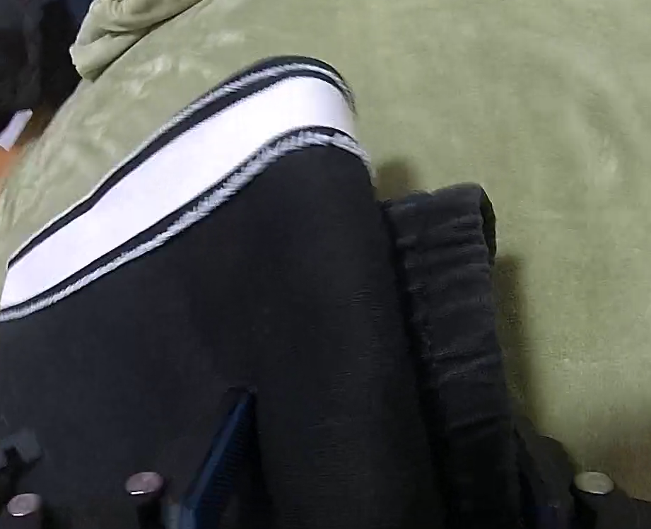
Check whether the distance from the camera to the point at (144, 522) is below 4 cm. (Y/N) N
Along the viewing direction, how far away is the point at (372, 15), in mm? 266 mm
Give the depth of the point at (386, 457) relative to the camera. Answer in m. 0.081 m
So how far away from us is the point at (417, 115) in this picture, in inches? 7.7 in
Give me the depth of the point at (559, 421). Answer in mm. 105 mm
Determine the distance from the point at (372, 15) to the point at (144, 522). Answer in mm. 304 mm
